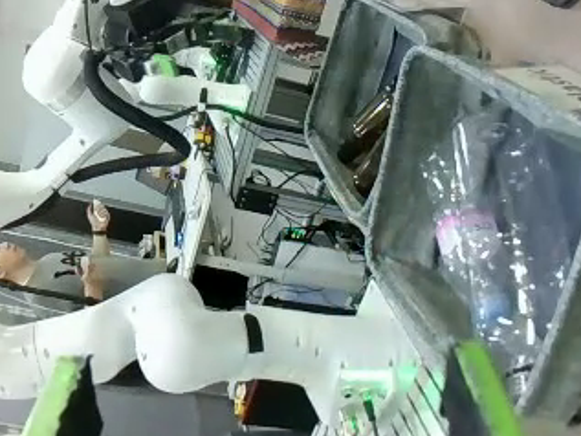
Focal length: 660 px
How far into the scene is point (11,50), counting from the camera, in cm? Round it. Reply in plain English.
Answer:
Point (11,50) appears at a camera distance of 517 centimetres.
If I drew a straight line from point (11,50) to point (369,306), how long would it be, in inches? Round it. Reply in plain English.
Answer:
Taking depth into account, point (11,50) and point (369,306) are 199 inches apart.
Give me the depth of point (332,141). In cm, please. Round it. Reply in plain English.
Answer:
From where the picture was taken, point (332,141) is about 92 centimetres away.
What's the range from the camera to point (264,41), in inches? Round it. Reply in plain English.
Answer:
Relative to the camera, point (264,41) sits at a depth of 87 inches.
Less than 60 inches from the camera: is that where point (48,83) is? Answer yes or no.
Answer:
Yes
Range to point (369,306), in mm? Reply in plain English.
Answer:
From the lens, point (369,306) is about 1066 millimetres away.
